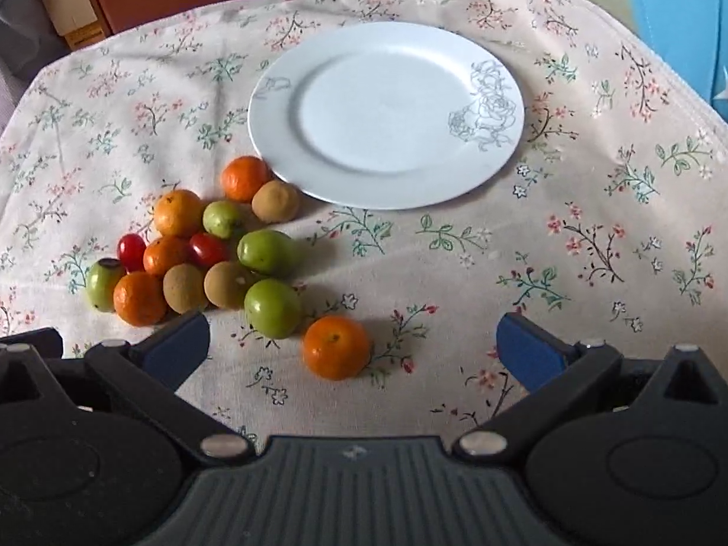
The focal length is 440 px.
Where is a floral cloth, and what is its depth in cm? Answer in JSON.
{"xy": [633, 223], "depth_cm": 24.8}
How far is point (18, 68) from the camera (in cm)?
49.4
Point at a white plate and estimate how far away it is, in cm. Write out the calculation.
Pixel: (380, 114)
Endpoints: (249, 115), (523, 115)
Apparent size = 523 - 249 = 274 px
Real size ≈ 20.1 cm
Depth = focal length · real size / apparent size = 440 · 20.1 / 274 = 32.3 cm
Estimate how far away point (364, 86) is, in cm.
34.1
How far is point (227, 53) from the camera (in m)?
0.395
